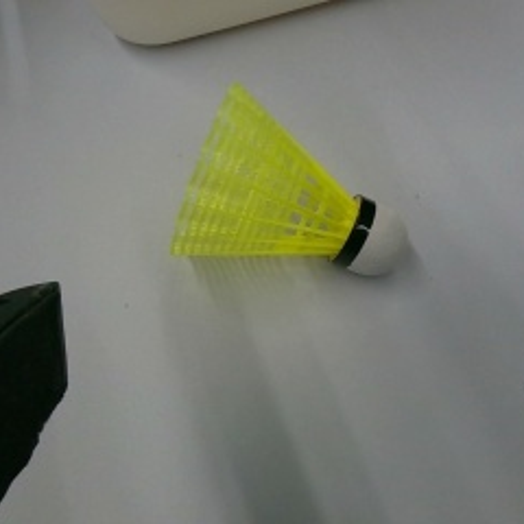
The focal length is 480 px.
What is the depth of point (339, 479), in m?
0.149
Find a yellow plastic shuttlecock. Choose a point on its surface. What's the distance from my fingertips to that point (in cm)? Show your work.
Where the fingertips would meet: pixel (285, 289), depth ≈ 11.2 cm
Yellow plastic shuttlecock: pixel (267, 206), depth ≈ 15.4 cm
Forward = object depth − fingertip depth = 15.4 − 11.2 = 4.2 cm
Right of the fingertips ≈ -0.3 cm
Down from the fingertips ≈ -2.4 cm
Straight-line distance = √(forward² + right² + down²) = √(4.2² + (-0.3)² + (-2.4)²) = 4.8 cm
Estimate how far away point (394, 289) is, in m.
0.178
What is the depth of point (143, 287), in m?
0.184
